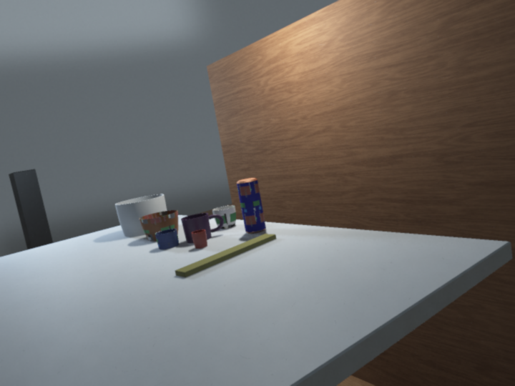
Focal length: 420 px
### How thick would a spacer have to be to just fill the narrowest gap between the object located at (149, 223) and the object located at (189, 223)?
8.2 cm.

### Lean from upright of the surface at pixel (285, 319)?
90 deg.

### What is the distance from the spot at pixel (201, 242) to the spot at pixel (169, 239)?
10.3 cm.

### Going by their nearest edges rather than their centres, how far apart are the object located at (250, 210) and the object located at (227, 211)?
9.1 cm.

